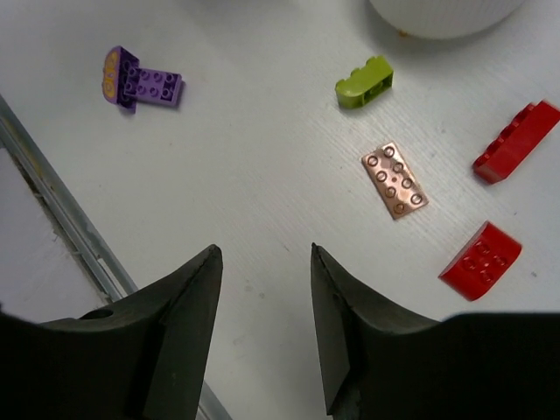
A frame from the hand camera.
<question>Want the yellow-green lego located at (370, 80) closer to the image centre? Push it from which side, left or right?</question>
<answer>Right.</answer>
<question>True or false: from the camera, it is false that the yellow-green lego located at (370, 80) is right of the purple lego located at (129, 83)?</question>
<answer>False.</answer>
